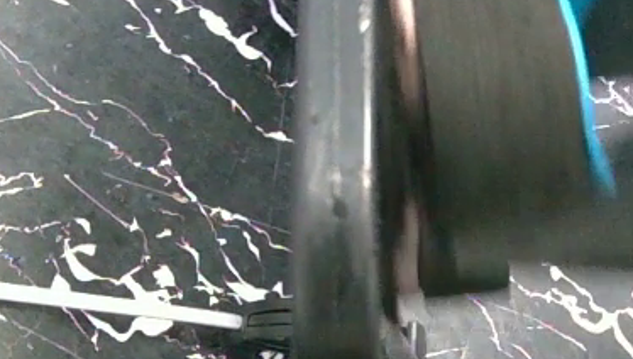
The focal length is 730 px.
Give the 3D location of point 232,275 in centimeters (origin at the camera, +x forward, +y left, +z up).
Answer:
(25.8, 2.9, -3.4)

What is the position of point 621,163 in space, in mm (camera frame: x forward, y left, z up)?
(67, -29, 2)

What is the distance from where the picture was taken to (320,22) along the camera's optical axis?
5.9 cm

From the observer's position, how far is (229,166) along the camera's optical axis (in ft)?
0.904

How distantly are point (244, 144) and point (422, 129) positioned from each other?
22.3cm

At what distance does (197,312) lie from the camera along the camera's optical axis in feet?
0.806

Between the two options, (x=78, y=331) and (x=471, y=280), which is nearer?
(x=471, y=280)

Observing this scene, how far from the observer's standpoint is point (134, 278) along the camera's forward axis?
0.240 m

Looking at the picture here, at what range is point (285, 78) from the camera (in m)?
0.306

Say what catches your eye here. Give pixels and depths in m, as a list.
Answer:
- black strip [337, 178]: 0.058 m

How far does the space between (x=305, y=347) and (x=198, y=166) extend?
8.54 inches

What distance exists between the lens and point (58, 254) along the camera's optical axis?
232 mm

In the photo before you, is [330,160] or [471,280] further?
[471,280]

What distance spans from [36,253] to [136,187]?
4.0 centimetres

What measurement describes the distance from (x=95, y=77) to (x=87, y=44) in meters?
0.013

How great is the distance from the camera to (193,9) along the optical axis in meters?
0.298

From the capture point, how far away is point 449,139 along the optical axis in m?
0.061

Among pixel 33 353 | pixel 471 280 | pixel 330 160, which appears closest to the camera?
pixel 330 160
